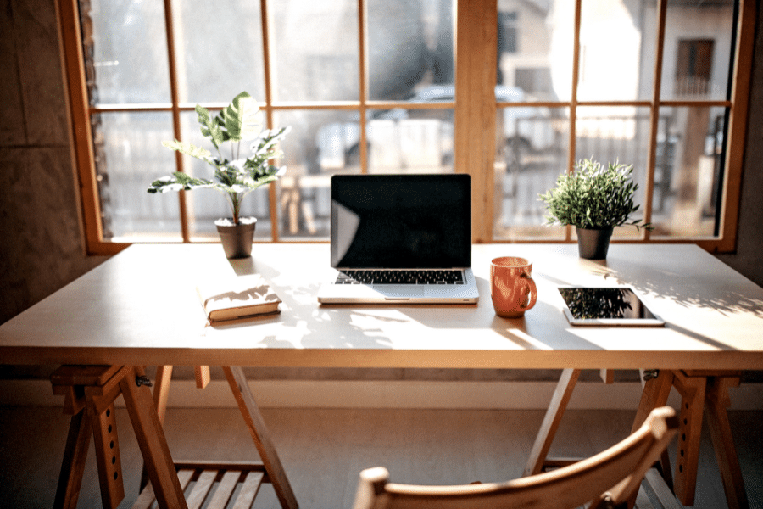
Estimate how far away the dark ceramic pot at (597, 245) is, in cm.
192.1
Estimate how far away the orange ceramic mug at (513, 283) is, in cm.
144.1
